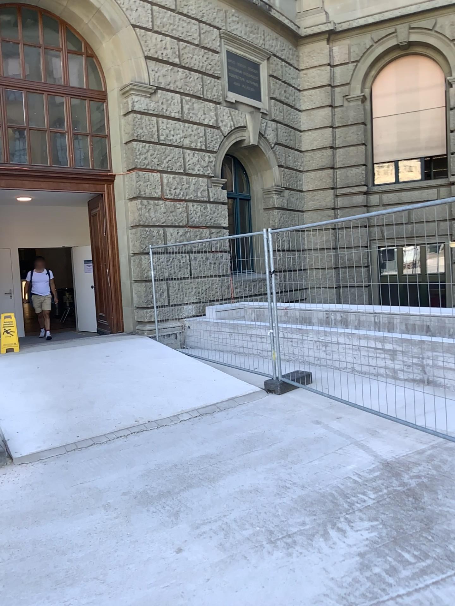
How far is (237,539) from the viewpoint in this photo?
298cm

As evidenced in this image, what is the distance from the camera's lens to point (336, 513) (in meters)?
3.18

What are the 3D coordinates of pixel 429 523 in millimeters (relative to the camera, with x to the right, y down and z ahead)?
(1199, 1345, 2986)

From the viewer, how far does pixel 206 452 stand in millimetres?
4367

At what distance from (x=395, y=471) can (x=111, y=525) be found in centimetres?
206

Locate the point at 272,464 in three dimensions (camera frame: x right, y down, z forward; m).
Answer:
(0.37, 1.34, 4.03)

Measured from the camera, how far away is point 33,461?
443 cm

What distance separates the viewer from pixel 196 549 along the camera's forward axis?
292cm

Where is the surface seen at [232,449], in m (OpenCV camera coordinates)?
(0.05, 1.34, 4.38)

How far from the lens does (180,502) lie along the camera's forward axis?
3.51 meters

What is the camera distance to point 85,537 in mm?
3146

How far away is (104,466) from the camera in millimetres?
4227

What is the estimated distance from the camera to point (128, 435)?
4918 mm

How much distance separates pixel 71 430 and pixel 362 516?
291 cm
